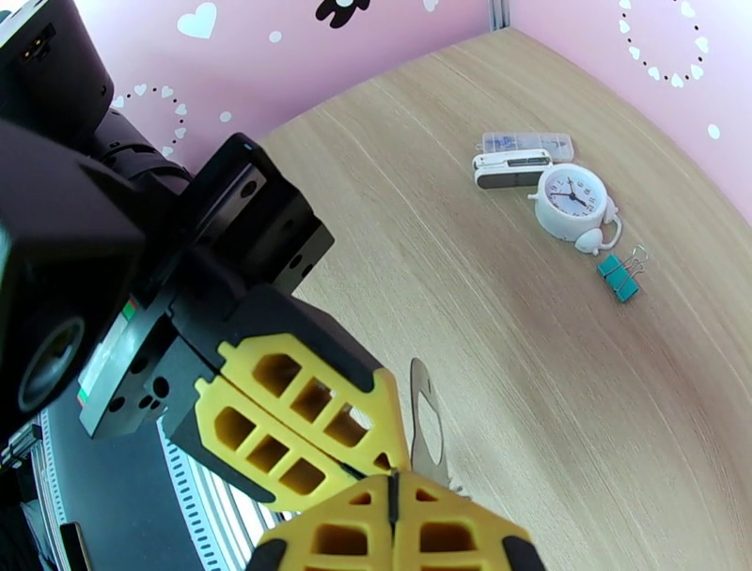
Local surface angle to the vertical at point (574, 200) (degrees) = 86
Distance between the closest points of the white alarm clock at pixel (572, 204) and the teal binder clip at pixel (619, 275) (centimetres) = 1.5
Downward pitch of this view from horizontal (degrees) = 60
